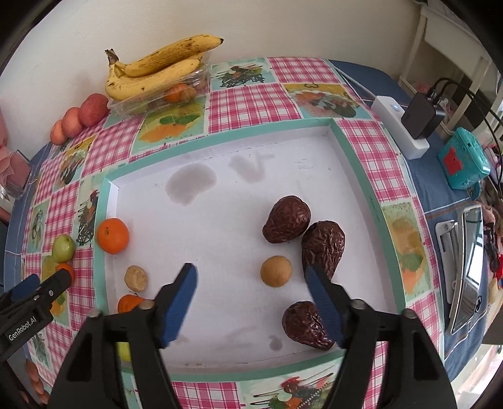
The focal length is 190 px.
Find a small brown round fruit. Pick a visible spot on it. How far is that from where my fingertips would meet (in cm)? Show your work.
Where the fingertips would meet: at (252, 269), depth ≈ 12.9 cm
Small brown round fruit: at (276, 269), depth ≈ 14.7 cm
Ahead = object depth - fingertip depth = 14.7 - 12.9 = 1.8 cm
Right of the fingertips ≈ 2.0 cm
Down from the fingertips ≈ 0.5 cm
Straight-line distance = √(ahead² + right² + down²) = √(1.8² + 2.0² + 0.5²) = 2.7 cm
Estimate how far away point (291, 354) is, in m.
0.140
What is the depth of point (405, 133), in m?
0.192
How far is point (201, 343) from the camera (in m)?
0.148
